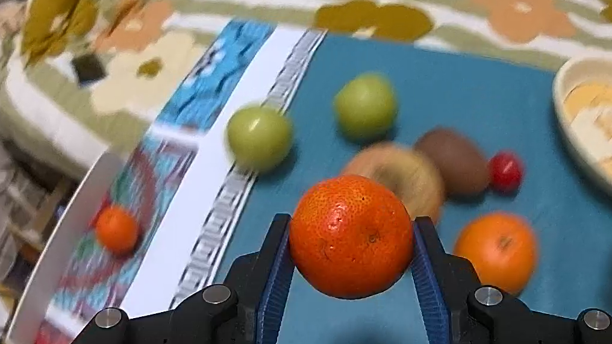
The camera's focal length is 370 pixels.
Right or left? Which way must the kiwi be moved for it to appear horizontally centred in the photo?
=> left
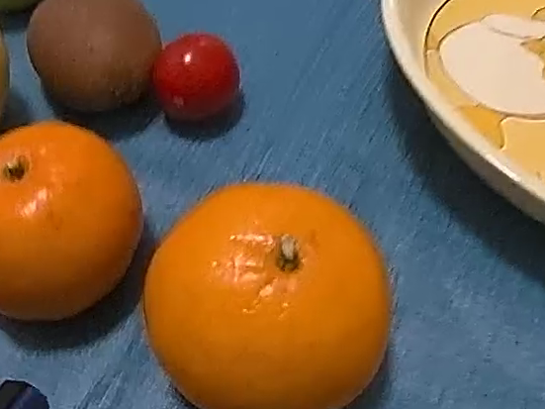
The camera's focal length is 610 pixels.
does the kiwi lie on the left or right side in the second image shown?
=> left
